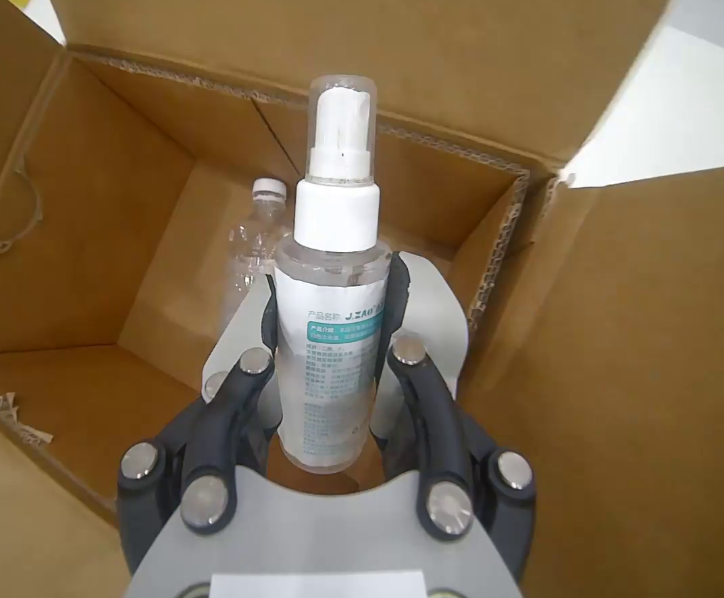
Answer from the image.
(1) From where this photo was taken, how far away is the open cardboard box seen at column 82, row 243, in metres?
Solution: 0.244 metres.
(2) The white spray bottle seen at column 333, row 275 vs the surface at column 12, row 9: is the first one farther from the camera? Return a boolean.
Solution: False
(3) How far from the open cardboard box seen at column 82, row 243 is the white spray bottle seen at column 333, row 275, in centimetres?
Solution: 27.7 centimetres.
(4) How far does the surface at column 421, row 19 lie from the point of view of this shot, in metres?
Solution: 0.110 metres.
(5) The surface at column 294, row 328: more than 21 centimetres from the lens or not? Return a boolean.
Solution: False
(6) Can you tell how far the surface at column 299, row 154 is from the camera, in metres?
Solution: 0.209 metres.
